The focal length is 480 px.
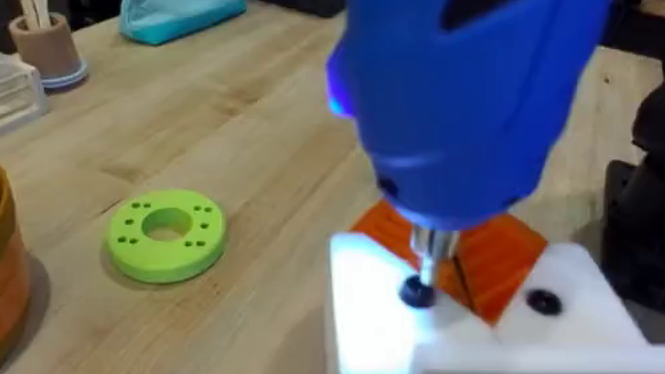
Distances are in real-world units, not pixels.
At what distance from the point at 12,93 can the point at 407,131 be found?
1.669 ft

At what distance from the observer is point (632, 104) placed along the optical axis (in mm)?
667

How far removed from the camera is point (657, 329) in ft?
1.214

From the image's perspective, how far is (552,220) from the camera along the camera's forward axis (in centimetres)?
45.6

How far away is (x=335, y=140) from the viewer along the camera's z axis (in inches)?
20.46

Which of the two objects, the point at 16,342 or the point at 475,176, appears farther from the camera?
the point at 16,342

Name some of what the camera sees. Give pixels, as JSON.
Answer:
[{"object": "screw", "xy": [417, 292]}, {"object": "holder", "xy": [471, 330]}]

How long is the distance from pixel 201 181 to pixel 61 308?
0.161 meters

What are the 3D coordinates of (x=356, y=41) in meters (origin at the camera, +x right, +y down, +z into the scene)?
(0.005, -0.029, 0.098)

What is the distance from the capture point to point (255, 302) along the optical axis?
344 mm

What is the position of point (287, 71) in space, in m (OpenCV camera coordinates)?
(-0.060, -0.153, 0.636)

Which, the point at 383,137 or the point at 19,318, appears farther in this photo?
the point at 19,318

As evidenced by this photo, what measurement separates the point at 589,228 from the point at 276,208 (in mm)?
284

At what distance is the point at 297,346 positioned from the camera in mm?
322

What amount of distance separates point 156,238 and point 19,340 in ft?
0.372

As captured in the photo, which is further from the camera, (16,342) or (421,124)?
(16,342)

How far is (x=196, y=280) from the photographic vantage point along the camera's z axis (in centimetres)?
35.3

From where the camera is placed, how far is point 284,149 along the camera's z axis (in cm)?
49.6
